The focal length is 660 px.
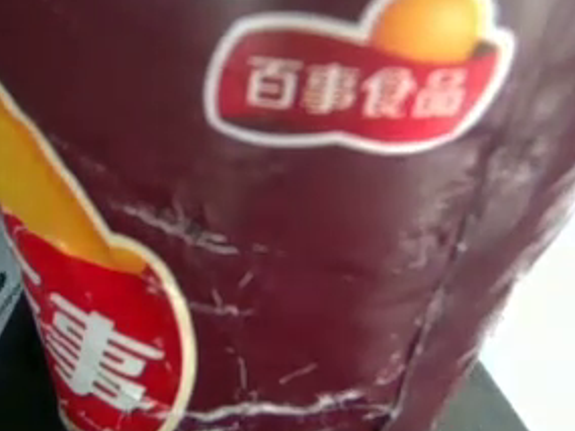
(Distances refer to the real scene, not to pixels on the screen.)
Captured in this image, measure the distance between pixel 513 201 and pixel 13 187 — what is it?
35mm

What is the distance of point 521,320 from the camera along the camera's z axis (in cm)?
27.3

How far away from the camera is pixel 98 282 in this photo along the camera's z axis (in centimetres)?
5.0

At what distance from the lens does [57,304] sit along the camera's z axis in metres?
0.053

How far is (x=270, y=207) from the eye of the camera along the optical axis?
4.6cm

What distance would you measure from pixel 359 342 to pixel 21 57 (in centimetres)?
3.3

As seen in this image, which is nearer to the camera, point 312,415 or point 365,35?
point 365,35

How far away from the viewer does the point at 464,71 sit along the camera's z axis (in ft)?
0.136

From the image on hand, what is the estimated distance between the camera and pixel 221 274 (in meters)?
0.049

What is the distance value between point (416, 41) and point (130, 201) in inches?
0.82

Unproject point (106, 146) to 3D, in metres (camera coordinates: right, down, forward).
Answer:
(-0.012, -0.005, 0.043)

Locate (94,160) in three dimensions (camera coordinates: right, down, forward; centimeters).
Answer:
(-1.3, -0.4, 4.4)

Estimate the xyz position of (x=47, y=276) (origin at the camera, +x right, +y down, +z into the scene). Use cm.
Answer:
(-1.9, 0.5, 5.2)

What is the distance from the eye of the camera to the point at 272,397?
0.057m

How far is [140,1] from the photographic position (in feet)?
0.122

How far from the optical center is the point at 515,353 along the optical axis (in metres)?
0.260

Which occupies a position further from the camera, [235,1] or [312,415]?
[312,415]
